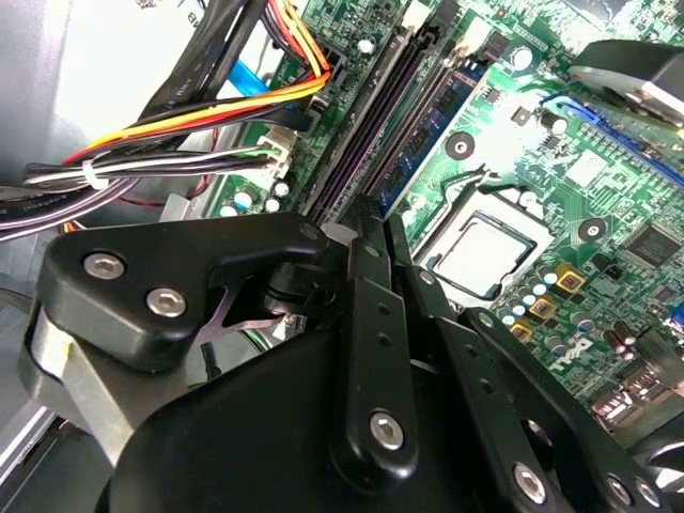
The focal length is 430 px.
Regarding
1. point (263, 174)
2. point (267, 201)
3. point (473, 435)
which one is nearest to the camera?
point (473, 435)

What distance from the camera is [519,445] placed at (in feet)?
0.24

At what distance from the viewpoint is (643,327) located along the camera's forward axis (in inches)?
8.55

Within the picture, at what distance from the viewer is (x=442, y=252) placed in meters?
0.20

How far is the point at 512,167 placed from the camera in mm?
180

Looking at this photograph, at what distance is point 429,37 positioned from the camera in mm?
145

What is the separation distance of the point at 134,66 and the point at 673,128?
197mm

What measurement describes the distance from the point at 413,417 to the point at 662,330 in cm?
21.3

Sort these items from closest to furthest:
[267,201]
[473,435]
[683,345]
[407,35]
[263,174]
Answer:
[473,435] → [407,35] → [263,174] → [267,201] → [683,345]

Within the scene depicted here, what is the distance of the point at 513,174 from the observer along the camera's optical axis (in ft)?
0.59

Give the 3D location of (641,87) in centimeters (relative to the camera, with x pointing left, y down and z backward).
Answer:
(-7.4, -4.1, -10.3)

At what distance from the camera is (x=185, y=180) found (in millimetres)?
203

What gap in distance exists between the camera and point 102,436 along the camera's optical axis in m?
0.07

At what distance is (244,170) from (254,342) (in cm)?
11.7

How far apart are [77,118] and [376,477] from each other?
0.21m

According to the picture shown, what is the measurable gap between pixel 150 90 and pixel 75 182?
7.6cm

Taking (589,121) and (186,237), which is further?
(589,121)

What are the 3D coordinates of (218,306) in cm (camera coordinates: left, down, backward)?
(2.8, 1.2, -9.8)

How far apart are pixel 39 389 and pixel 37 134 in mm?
166

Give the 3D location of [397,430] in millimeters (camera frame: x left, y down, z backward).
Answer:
(-9, 28, -66)

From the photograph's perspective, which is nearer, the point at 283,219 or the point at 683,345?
the point at 283,219

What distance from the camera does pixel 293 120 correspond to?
14.5 centimetres

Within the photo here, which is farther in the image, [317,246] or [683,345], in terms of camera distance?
[683,345]
